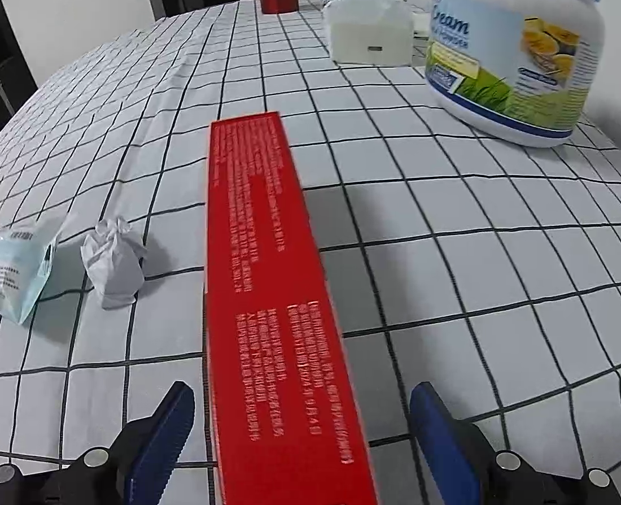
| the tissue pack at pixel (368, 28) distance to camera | 11.8 inches. |
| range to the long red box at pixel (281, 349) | 3.3 inches. |
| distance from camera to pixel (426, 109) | 10.4 inches. |
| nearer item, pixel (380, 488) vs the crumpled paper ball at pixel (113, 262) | Pixel (380, 488). |
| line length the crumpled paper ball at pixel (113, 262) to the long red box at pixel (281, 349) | 4.4 inches. |
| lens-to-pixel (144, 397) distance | 4.9 inches. |
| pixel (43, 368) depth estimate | 5.3 inches. |
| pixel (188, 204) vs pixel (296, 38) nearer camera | Pixel (188, 204). |
